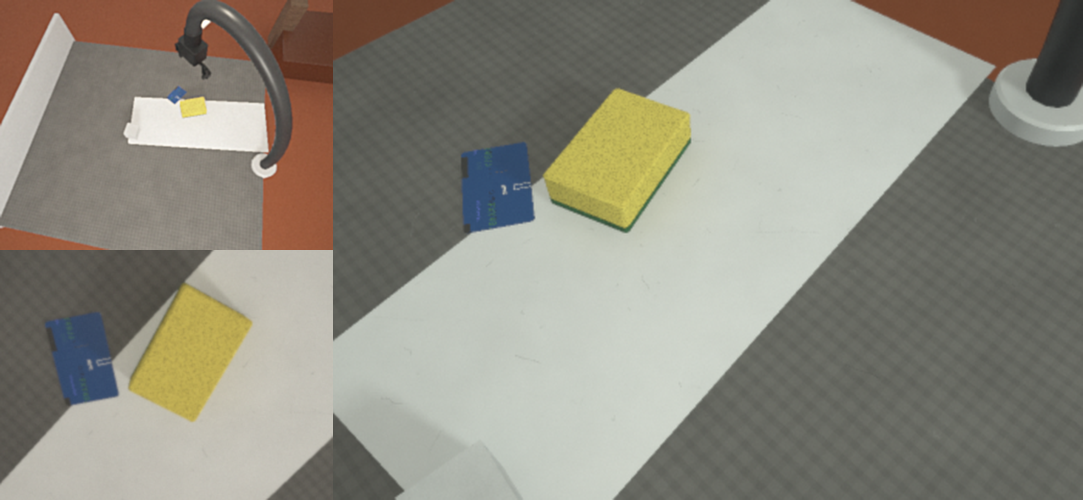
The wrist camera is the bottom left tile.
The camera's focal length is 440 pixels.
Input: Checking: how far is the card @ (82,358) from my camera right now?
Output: 428 millimeters
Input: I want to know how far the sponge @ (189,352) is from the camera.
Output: 395 millimeters
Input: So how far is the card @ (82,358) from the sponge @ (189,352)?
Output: 107 millimeters
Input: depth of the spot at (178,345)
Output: 393 millimeters
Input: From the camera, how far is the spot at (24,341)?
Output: 423 millimeters
